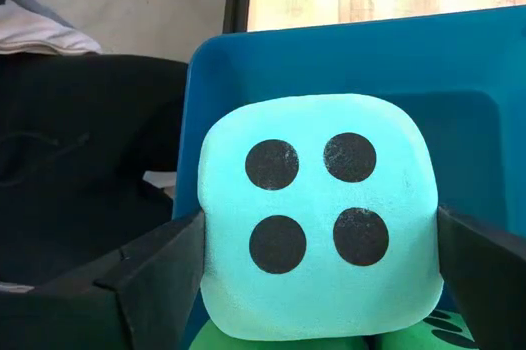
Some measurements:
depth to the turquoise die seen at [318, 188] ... 4in
